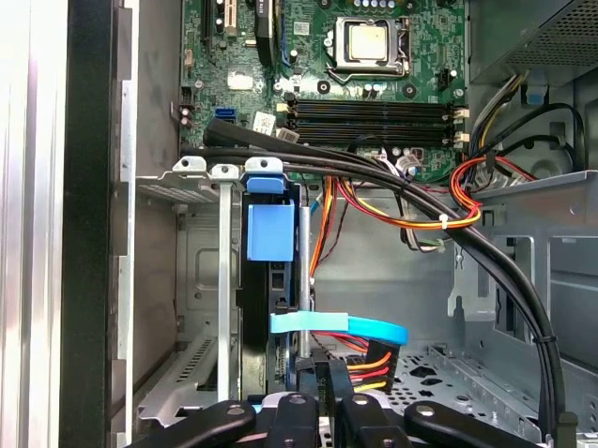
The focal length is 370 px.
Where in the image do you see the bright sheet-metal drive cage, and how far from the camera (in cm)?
(201, 280), 32.1 cm

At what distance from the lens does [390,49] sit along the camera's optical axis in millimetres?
319

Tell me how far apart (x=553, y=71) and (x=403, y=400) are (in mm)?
294

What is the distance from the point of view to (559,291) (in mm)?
272

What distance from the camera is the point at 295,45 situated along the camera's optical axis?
32.0 centimetres

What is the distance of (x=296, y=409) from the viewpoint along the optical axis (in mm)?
101

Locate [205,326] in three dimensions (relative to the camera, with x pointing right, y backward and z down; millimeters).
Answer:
(-81, -318, 89)

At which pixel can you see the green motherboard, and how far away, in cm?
(364, 83), 32.1 cm

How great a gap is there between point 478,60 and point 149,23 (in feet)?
0.872

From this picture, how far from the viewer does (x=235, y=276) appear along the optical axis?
178mm

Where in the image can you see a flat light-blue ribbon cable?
[345,328]

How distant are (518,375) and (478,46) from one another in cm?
26.9

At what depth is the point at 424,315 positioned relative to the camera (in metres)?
0.335

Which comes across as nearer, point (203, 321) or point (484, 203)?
point (484, 203)

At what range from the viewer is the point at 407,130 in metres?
0.317

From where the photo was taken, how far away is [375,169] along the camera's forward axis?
255 millimetres

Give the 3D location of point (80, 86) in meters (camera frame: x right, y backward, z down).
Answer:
(-0.090, -0.153, -0.057)

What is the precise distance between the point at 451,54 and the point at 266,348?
0.299 meters

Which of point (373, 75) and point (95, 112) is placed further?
point (373, 75)

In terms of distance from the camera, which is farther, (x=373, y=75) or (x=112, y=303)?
(x=373, y=75)
